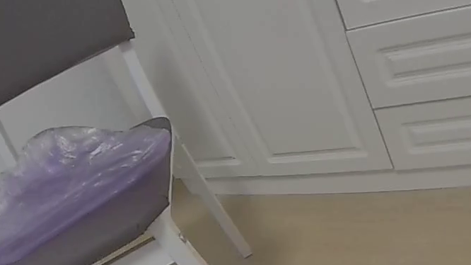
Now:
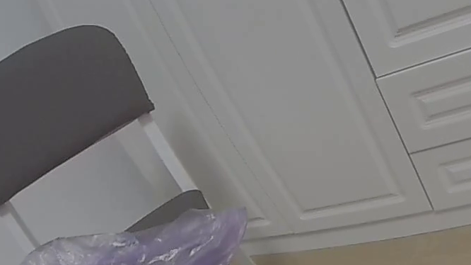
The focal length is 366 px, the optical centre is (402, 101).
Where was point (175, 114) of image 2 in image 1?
[160, 48]
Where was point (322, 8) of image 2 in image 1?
out of view
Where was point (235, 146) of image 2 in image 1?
[213, 84]
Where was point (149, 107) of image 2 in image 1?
[130, 35]
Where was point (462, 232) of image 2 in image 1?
[420, 195]
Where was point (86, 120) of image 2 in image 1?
[71, 42]
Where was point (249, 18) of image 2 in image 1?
out of view
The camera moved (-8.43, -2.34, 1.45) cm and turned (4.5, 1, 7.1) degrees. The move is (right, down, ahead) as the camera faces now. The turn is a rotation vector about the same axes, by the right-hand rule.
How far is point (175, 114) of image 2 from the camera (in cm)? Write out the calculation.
Same point in image 1: (160, 48)
Lens distortion: too large to triangulate
Estimated depth ≈ 81.2 cm
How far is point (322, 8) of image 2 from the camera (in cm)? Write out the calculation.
Same point in image 1: out of view, so can't triangulate
Estimated depth ≈ 65.3 cm
